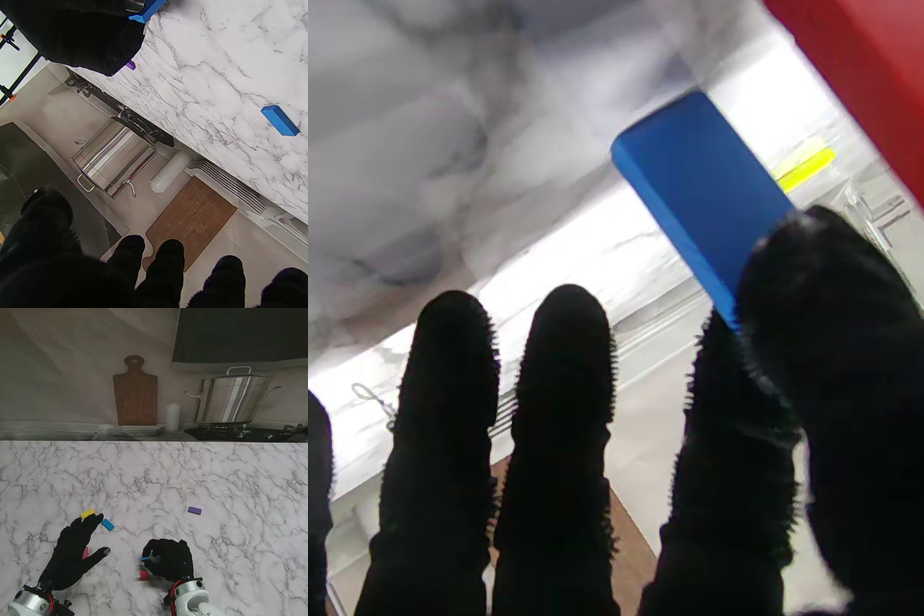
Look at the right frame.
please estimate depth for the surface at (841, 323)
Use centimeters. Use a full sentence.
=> Along the camera's viewing axis, the surface at (841, 323) is 7.1 cm out.
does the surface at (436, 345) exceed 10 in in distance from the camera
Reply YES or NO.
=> NO
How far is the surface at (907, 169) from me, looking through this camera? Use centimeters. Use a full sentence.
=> The range from the camera to the surface at (907, 169) is 6.7 cm.
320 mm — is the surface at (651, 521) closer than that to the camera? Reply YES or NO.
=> NO
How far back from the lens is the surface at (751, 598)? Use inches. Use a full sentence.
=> The range from the camera to the surface at (751, 598) is 4.4 in.
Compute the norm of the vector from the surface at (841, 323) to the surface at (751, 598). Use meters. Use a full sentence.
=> A string stretched from the surface at (841, 323) to the surface at (751, 598) would measure 0.068 m.
